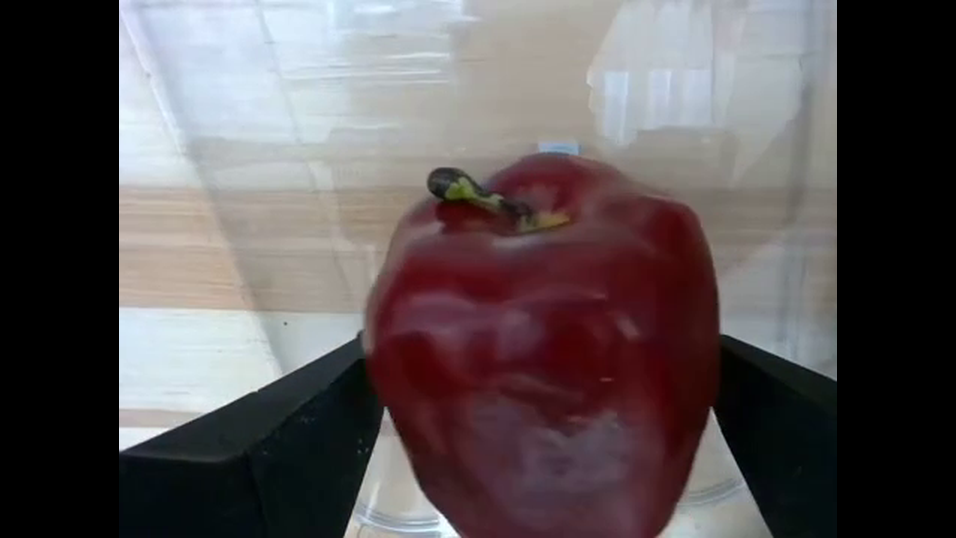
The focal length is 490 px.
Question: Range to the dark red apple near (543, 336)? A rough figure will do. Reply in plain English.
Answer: I'd estimate 74 millimeters.

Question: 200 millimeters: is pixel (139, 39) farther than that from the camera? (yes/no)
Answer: No

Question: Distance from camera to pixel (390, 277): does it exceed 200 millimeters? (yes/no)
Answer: No

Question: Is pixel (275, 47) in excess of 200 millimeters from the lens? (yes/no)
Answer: No

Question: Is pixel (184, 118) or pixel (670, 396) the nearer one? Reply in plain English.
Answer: Pixel (670, 396) is nearer.

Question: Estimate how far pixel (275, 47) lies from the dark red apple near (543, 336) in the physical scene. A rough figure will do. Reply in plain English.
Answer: About 88 millimeters, straight-line.

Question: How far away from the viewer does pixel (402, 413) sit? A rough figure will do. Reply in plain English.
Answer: 86 millimeters.

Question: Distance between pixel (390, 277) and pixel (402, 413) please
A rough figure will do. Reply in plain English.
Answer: I get 24 millimeters.

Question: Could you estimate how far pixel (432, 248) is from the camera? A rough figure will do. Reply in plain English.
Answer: Around 83 millimeters.

